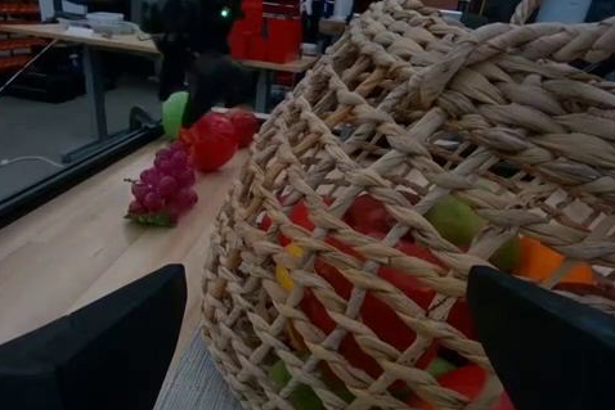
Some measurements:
Query: Would moving the gripper 1 inch in its pointing direction leave it still before the tan wicker basket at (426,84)? Return a boolean.
Result: true
Query: Could you tell me the side and height adjustment to line the gripper up with the tan wicker basket, in inches? No need to be exact. Write numbers in words.
Result: right by one inch; up by two inches
